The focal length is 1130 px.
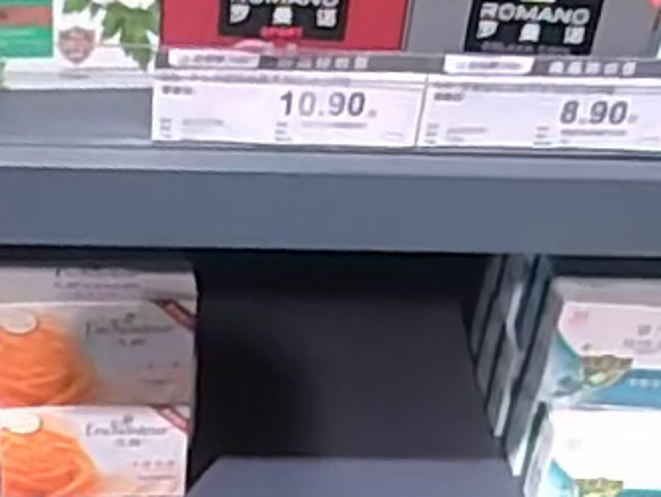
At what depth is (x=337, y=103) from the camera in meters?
0.422

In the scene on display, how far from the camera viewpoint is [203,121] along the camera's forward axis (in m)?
0.417

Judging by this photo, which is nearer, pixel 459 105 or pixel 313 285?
pixel 459 105

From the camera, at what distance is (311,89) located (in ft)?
1.366

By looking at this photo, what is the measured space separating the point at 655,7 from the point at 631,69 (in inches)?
1.66

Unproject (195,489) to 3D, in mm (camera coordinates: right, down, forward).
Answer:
(-74, 131, 613)

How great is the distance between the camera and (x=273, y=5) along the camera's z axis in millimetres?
450

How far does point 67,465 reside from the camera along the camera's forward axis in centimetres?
58.2

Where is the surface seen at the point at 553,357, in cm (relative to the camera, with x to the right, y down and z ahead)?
(11.5, 5.6, 59.9)

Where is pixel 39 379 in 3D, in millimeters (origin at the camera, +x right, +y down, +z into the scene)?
(-142, 64, 544)

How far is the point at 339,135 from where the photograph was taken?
0.430 meters

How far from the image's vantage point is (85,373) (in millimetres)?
548

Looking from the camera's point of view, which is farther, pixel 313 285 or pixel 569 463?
pixel 313 285

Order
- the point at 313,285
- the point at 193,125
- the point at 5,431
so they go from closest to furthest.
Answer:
the point at 193,125
the point at 5,431
the point at 313,285

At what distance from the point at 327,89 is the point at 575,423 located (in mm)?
275

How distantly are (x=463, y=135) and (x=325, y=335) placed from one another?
1.253 ft

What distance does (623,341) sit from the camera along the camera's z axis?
0.592 meters

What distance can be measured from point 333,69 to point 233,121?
41mm

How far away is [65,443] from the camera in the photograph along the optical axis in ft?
1.879

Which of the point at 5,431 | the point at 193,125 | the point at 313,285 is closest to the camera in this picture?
the point at 193,125

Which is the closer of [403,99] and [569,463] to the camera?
[403,99]

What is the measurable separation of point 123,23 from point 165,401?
0.688ft
